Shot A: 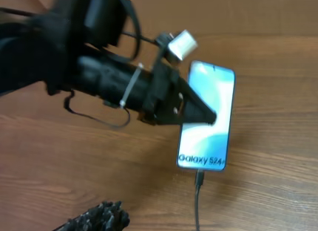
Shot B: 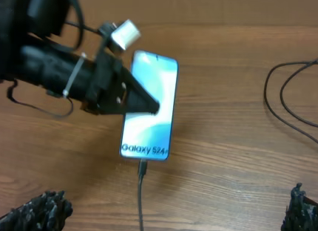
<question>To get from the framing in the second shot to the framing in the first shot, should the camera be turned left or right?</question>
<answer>left</answer>
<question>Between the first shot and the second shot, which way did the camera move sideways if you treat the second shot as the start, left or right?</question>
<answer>left</answer>
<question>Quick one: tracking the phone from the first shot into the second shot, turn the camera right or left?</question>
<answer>left</answer>
